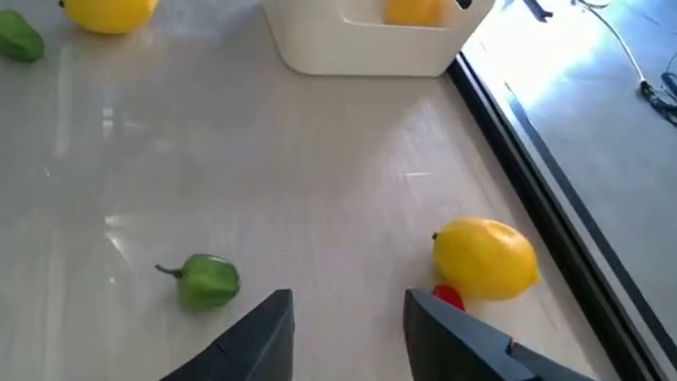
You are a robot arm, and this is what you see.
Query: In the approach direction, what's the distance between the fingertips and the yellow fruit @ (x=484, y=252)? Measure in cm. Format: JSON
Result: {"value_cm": 15.1}
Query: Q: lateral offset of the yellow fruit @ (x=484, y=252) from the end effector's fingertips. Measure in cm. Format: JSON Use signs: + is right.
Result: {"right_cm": 9.5}
